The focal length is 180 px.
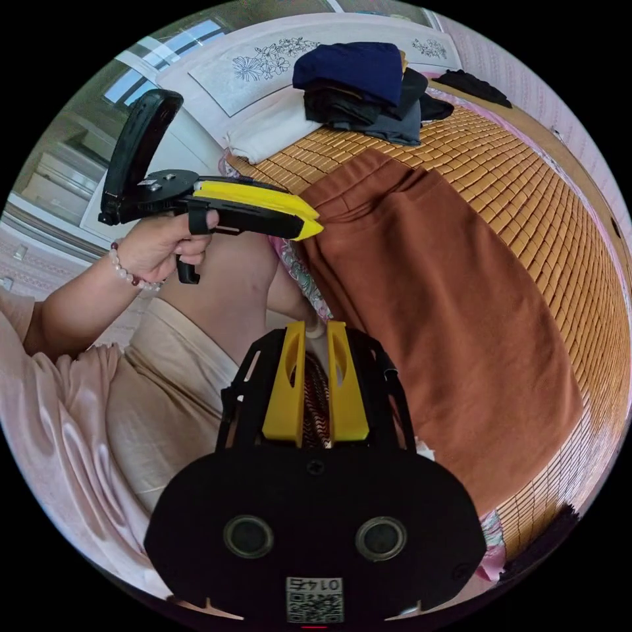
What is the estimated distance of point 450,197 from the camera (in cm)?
18.9

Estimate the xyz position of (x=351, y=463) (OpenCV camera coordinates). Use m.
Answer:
(0.011, 0.041, 0.045)

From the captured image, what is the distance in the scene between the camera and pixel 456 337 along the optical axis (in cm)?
17.0

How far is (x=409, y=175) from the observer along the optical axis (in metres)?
0.21

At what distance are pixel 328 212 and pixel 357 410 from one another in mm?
243

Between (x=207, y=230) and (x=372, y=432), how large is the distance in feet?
0.58

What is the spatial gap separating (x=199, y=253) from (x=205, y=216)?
0.191 feet

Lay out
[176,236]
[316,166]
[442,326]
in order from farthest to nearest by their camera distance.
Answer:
1. [316,166]
2. [442,326]
3. [176,236]

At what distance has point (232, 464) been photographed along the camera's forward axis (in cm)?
4.3

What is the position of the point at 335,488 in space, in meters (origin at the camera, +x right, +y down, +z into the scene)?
(0.005, 0.046, 0.038)

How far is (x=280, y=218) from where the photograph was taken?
0.468ft

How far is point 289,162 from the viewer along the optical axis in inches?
14.82

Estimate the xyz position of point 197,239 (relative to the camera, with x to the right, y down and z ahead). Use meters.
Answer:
(-0.119, -0.083, 0.154)

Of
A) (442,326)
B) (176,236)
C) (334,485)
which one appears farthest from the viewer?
(442,326)

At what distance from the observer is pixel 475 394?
0.15 meters

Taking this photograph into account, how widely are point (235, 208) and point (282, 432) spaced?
0.16 m

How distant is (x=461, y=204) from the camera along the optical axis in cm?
18.5

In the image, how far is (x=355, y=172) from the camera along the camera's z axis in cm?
21.5

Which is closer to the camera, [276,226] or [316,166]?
[276,226]

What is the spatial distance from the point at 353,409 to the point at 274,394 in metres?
0.03

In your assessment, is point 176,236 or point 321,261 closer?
point 176,236

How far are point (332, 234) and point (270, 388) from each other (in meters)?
0.20

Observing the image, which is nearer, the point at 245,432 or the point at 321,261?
the point at 245,432
